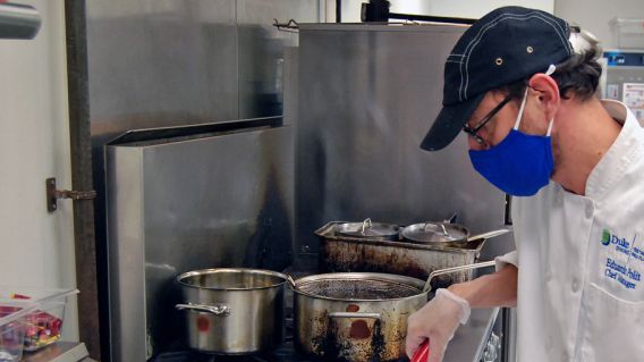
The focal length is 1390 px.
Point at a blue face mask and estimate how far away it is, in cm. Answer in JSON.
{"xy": [517, 160], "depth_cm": 219.5}
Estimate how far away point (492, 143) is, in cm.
221.0
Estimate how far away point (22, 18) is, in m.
1.742
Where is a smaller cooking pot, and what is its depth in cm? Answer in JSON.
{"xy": [232, 310], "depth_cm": 268.8}
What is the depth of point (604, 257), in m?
2.205
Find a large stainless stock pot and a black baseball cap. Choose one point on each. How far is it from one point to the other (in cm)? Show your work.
Large stainless stock pot: pixel (358, 313), depth ≈ 265.7 cm
Black baseball cap: pixel (496, 62), depth ≈ 214.2 cm
Difference across the image ≈ 46.8 cm
Depth difference = 265.7 − 214.2 = 51.5 cm
Total distance = √(difference across the image² + depth difference²) = √(46.8² + 51.5²) = 69.6 cm
